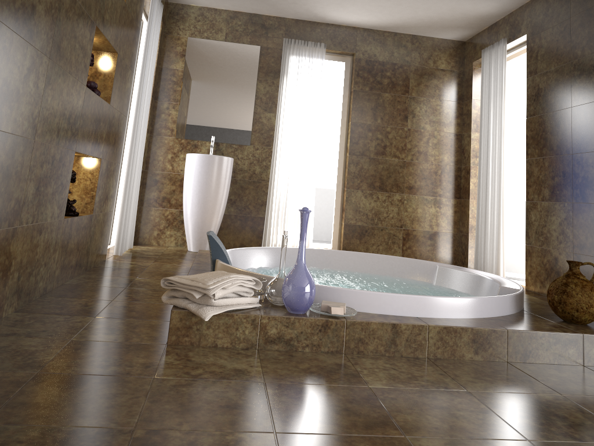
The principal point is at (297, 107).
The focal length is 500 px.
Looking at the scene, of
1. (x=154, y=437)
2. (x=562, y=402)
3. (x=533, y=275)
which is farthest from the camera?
(x=533, y=275)

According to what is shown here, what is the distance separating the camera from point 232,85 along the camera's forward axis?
17.3 feet

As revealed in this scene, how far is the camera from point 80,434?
1137 mm

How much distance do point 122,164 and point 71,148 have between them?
223 cm

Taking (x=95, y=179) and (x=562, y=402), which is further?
(x=95, y=179)

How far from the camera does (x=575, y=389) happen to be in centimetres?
175

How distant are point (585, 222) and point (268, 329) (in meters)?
2.69

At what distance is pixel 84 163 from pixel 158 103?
6.37 feet

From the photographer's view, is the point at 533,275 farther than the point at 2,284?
Yes

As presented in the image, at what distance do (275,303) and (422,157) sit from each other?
12.0ft

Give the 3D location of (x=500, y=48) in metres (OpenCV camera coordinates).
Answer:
(1.98, -0.57, 4.87)

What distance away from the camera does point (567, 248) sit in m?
3.67

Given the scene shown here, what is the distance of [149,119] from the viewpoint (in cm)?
498

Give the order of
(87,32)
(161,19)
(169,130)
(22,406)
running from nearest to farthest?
(22,406) → (87,32) → (161,19) → (169,130)

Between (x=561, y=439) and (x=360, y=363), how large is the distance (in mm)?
678

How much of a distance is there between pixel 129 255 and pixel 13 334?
2.29m

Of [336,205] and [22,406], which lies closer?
[22,406]

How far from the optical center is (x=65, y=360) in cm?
159

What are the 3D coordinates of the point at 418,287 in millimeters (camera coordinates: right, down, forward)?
(783, 1156, 3231)

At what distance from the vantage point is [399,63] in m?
5.59

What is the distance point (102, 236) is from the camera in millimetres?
3524

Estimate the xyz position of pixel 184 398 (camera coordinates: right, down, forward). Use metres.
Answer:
(-0.31, 0.80, 1.38)

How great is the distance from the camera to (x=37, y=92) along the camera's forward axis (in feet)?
6.86
